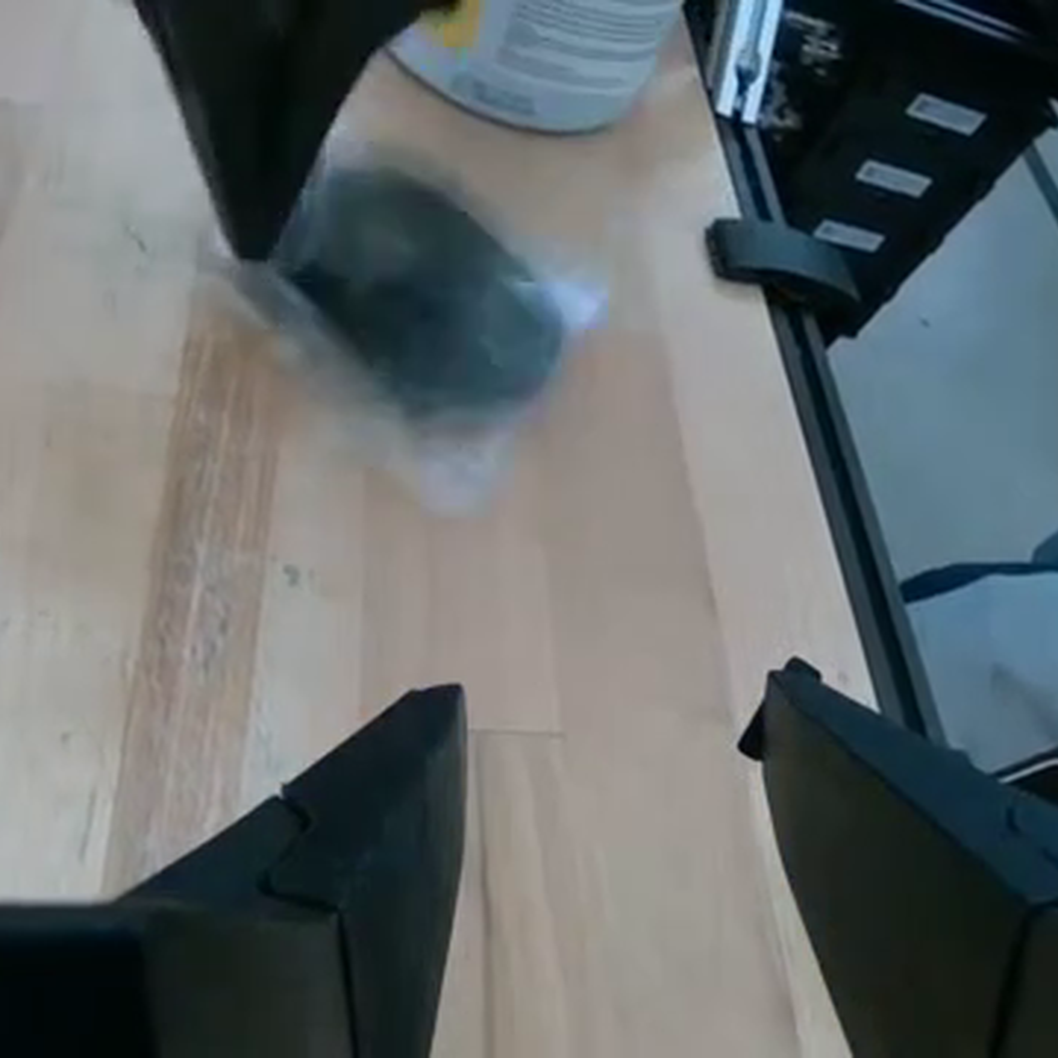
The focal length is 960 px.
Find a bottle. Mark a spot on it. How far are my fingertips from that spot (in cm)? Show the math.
Where the fingertips would meet: at (610, 705), depth: about 11.0 cm
Bottle: at (545, 63), depth: about 31.4 cm
Forward = object depth - fingertip depth = 31.4 - 11.0 = 20.4 cm
Right of the fingertips: about -0.2 cm
Down from the fingertips: about -17.7 cm
Distance = sqrt(forward^2 + right^2 + down^2) = sqrt(20.4^2 + (-0.2)^2 + (-17.7)^2) = 27.0 cm
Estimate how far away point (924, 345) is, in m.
1.80
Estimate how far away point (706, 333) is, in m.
0.31
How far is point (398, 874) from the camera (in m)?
0.07
